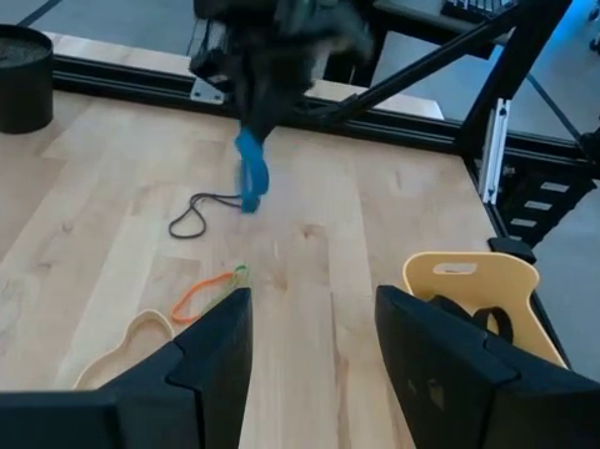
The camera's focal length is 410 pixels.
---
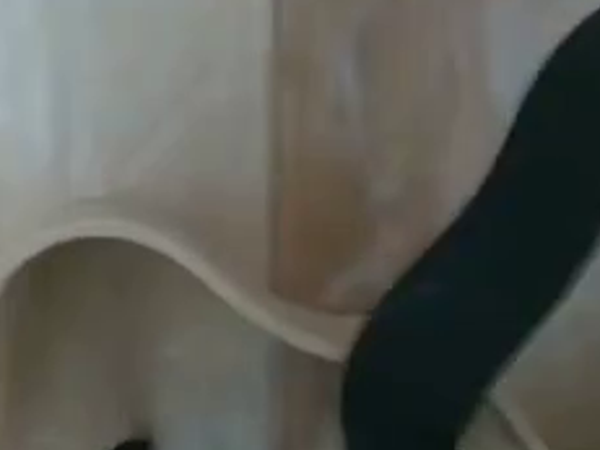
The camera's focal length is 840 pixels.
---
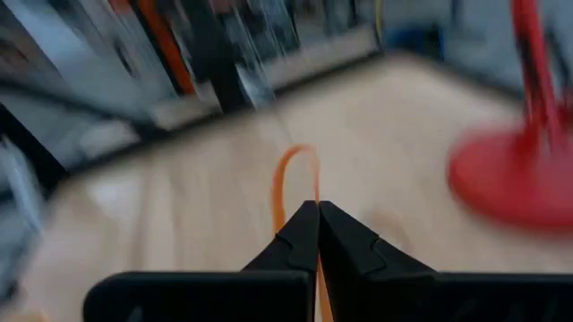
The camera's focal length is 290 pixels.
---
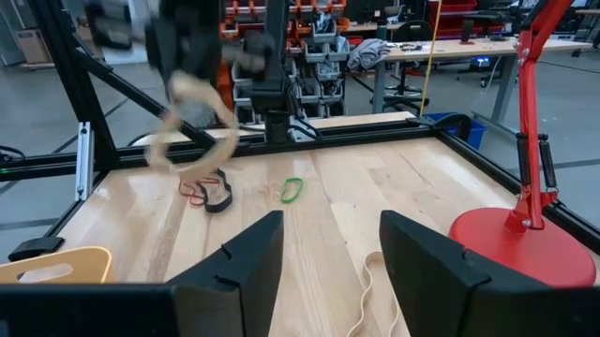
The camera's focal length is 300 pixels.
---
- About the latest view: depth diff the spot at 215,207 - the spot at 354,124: -26.3 cm
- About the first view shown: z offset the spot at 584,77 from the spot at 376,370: 312.9 cm
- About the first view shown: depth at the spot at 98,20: 261.6 cm
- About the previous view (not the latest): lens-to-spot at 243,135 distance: 48.6 cm
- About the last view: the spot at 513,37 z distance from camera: 278.8 cm
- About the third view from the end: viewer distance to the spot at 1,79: 9.4 cm
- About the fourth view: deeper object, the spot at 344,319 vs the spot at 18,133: the spot at 18,133
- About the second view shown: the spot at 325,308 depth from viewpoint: 10.6 cm
